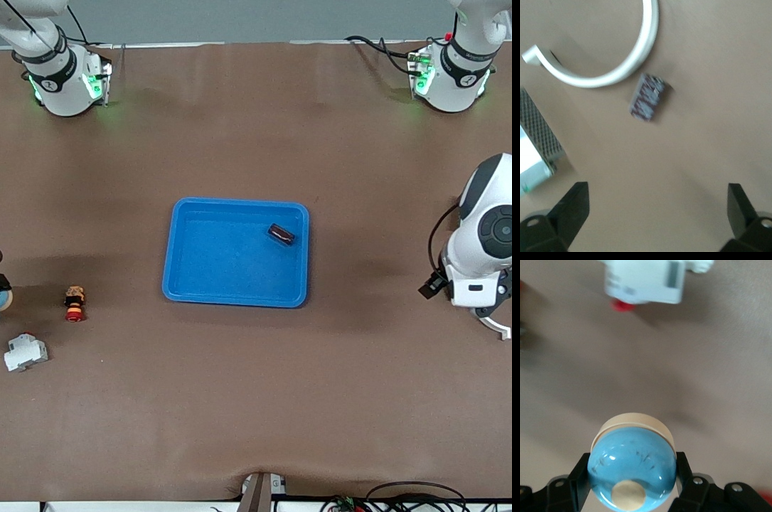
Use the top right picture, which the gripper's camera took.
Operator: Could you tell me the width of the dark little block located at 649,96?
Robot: The dark little block located at 649,96: about 29 mm.
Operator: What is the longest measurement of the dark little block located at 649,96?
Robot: close to 49 mm
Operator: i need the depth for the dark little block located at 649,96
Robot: Looks like 261 mm.
